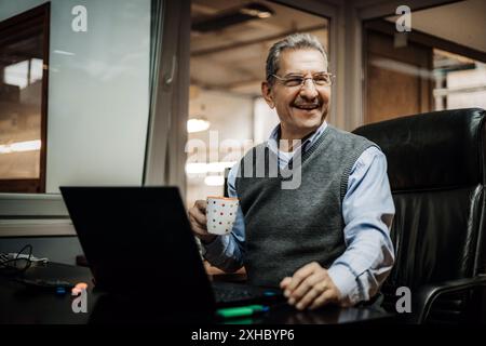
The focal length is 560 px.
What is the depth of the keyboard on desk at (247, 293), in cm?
94.6
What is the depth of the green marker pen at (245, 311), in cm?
83.8
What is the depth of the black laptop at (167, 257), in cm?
88.9
